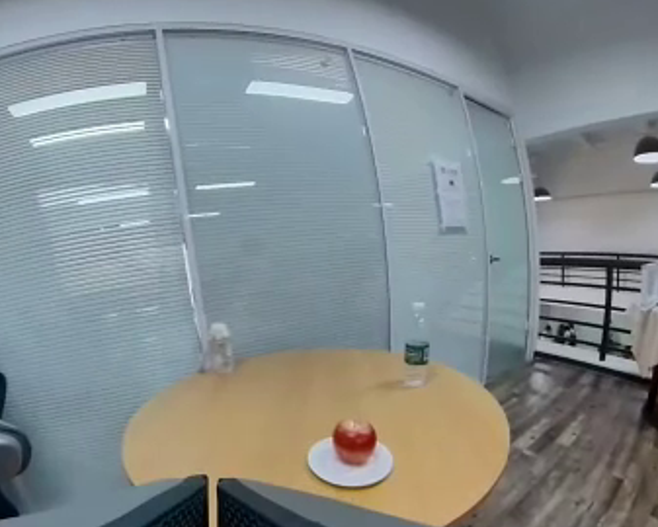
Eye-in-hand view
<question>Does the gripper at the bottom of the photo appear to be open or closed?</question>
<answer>It appears nearly closed.</answer>
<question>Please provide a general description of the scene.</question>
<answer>The photo shows an indoor space in which a rounded table stands beside a wall of glass panels. A red apple on a white plate and two clear bottles rest on the table. To the right, there is a wood-look floor, with a dark railing and hanging lamps beyond it.</answer>
<question>What is the depth value of the apple at [354, 440] in centimetres? Leave out the unit.</question>
<answer>45.5</answer>
<question>What's the z-distance of the surface at [90, 272] from the camera in centimetres? Leave out the unit.</question>
<answer>91.6</answer>
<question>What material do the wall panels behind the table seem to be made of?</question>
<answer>The panels seem to be made of glass.</answer>
